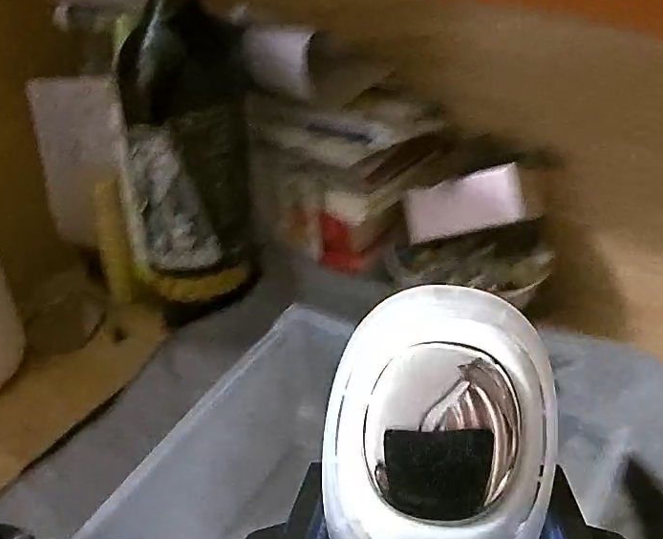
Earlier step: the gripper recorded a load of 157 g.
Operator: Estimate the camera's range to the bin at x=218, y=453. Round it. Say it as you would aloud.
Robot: Twenty-four centimetres.
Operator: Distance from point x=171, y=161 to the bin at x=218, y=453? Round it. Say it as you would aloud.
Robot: Fifteen centimetres.
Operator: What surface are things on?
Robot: They are on a grey surface with a wooden-looking area at the left.
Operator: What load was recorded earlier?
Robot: 157 g
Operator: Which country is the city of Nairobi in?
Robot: Nairobi is in Kenya.
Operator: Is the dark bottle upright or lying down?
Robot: Upright
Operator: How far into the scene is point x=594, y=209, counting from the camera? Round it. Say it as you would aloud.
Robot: Thirty-seven centimetres.
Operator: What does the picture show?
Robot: A shiny white and silver rounded device is in front of a translucent plastic bin, with a dark bottle and a blurry pile of items behind it.
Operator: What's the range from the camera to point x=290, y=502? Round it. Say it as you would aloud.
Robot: Twenty-seven centimetres.
